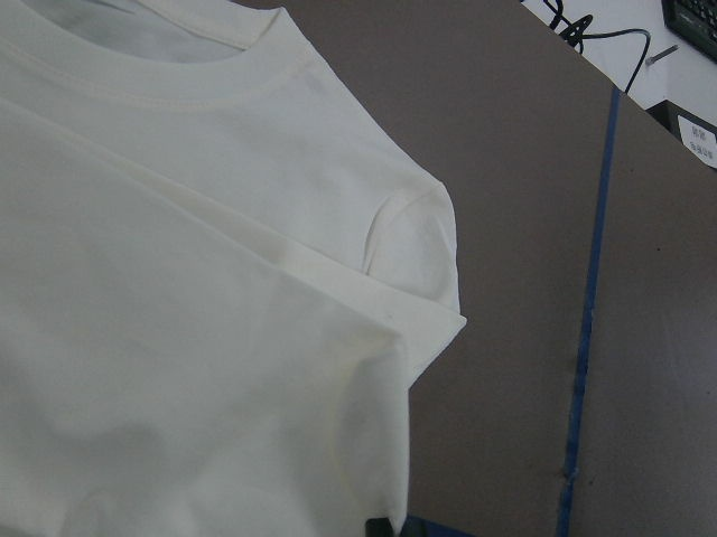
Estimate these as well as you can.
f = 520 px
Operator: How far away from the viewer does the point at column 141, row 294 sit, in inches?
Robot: Looks like 8.8 inches.
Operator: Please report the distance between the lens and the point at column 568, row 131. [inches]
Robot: Close to 16.4 inches.
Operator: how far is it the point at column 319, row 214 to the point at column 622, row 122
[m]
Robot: It's about 0.328 metres.
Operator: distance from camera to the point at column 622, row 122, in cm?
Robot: Its depth is about 46.1 centimetres.
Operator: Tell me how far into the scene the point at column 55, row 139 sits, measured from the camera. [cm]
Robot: The depth is 22.4 centimetres.
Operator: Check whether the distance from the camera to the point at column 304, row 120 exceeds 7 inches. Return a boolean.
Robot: True
